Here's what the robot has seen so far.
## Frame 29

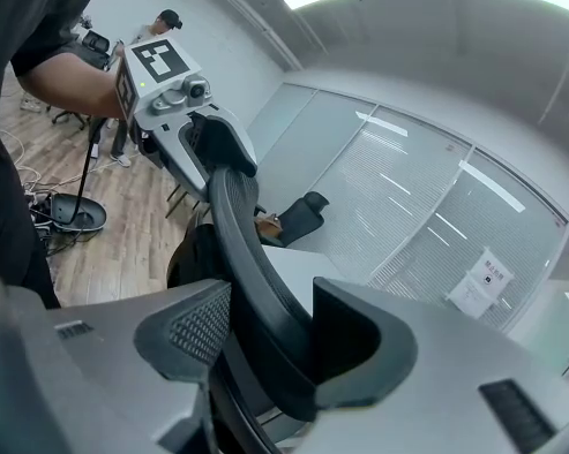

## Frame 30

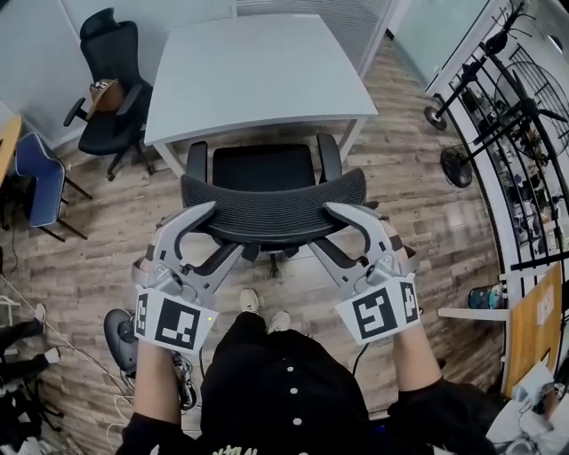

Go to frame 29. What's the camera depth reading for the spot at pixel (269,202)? 2.31 metres.
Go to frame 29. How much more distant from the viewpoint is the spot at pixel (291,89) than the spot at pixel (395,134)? 1.11 metres.
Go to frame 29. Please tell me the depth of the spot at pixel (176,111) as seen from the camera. 0.15 metres.
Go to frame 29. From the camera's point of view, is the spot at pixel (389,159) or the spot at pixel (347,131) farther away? The spot at pixel (347,131).
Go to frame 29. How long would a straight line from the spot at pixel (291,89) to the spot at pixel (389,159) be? 2.31 metres.
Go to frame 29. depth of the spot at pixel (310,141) 2.08 metres.
